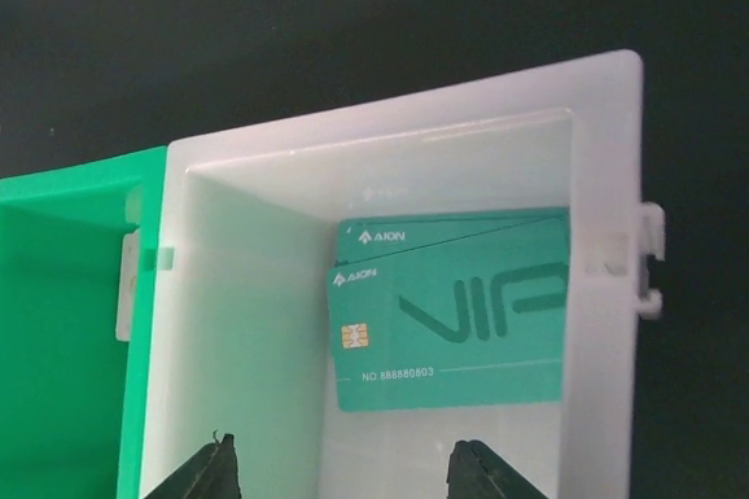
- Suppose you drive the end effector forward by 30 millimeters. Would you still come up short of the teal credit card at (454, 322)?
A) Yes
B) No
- A
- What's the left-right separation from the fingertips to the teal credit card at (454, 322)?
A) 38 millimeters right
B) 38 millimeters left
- A
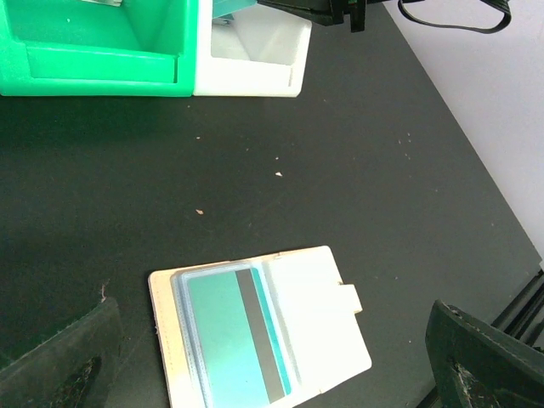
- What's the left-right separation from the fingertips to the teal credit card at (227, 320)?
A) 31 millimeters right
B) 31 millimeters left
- B
